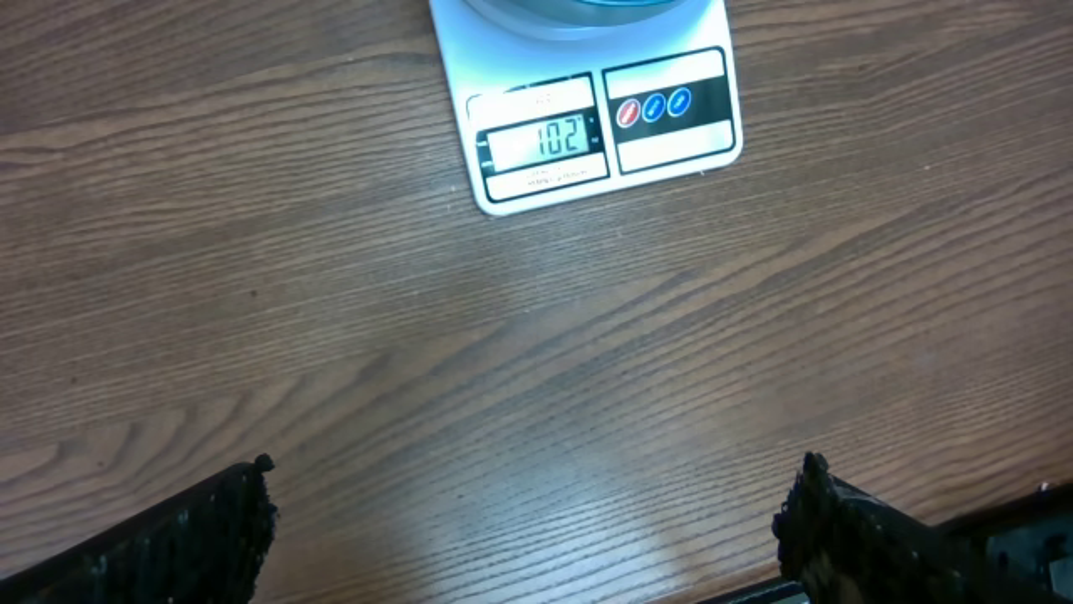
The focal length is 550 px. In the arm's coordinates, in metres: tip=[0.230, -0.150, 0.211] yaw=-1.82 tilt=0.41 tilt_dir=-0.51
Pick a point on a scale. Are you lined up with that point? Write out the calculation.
Scale: pixel (597, 111)
Spot straight below the gripper: (493, 338)
Gap right in the picture ≈ 0.054 m
Gap up in the picture ≈ 0.125 m
Picture right, in the arm's axes = (cos(yaw), sin(yaw)) = (cos(-1.82), sin(-1.82)) = (-0.247, -0.969)
Picture up, in the arm's axes = (-sin(yaw), cos(yaw)) = (0.969, -0.247)
Move = gap right × picture right + gap up × picture up = 0.054 × (-0.247, -0.969) + 0.125 × (0.969, -0.247) = (0.108, -0.083) m
Target = tip + move = (0.230, -0.150) + (0.108, -0.083) = (0.338, -0.233) m
Length of the move = √(0.108² + (-0.083)²) = 0.136 m
Lined up (within 0.02 m)? 0.136 ≥ 0.02, so no
